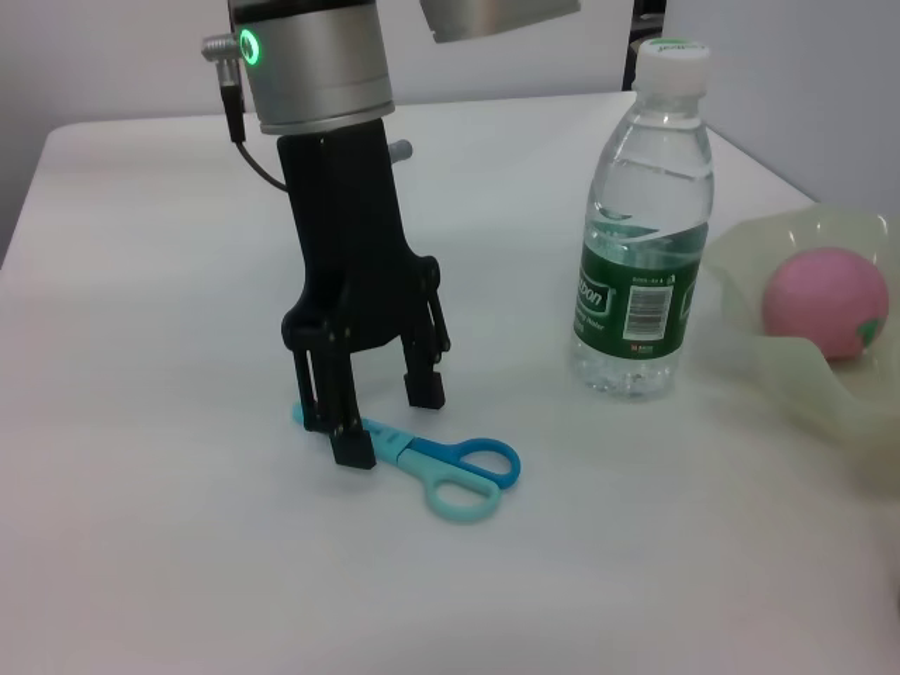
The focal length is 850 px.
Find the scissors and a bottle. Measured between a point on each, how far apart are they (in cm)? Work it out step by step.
Scissors: pixel (436, 463), depth ≈ 39.9 cm
Bottle: pixel (651, 190), depth ≈ 38.9 cm
Difference in the image plane ≈ 16.0 cm
Depth difference = 39.9 - 38.9 = 1.0 cm
Distance = sqrt(difference in the image plane^2 + depth difference^2) = sqrt(16.0^2 + 1.0^2) = 16.0 cm
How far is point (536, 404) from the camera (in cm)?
45.0
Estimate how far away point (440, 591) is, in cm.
34.5
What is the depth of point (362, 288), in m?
0.365
